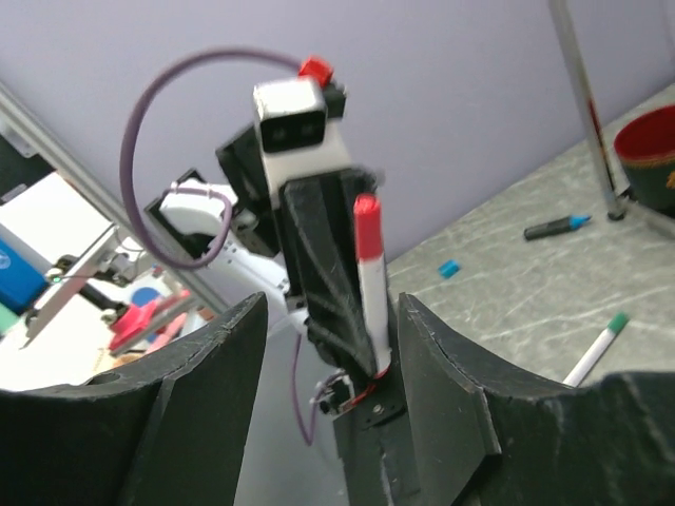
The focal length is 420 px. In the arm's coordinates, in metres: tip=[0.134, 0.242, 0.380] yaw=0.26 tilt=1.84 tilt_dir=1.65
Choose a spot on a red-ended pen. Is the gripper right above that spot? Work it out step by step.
Red-ended pen: at (366, 206)
Where the gripper would land: below the picture
Error right in the picture ≈ 0.019 m
Error up in the picture ≈ 0.052 m
Picture right, in the arm's axes = (cos(yaw), sin(yaw)) = (cos(0.26), sin(0.26)) = (0.966, 0.257)
Picture up, in the arm's axes = (-sin(yaw), cos(yaw)) = (-0.257, 0.966)
Move = error right * picture right + error up * picture up = 0.019 * (0.966, 0.257) + 0.052 * (-0.257, 0.966) = (0.005, 0.055) m
New position = tip + move = (0.134, 0.242) + (0.005, 0.055) = (0.139, 0.297) m
Distance to move = sqrt(0.005^2 + 0.055^2) = 0.055 m
Lined up (within 0.02 m)? 0.055 >= 0.02, so no
